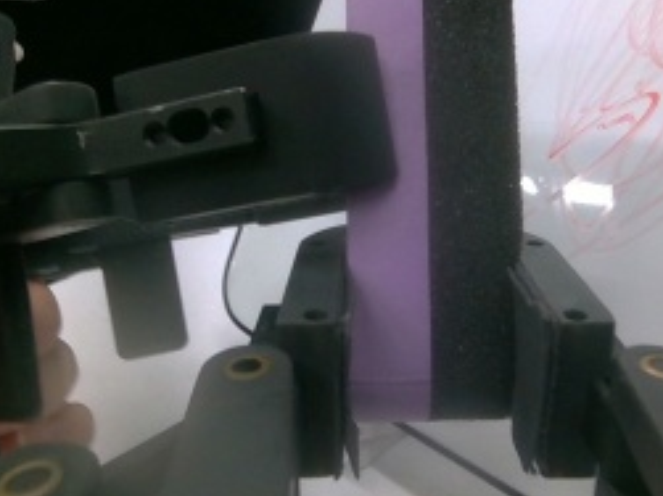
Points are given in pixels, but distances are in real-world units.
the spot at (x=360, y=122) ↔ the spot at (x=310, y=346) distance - 4 centimeters
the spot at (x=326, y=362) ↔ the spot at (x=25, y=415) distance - 7 centimeters
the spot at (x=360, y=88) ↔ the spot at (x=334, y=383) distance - 4 centimeters
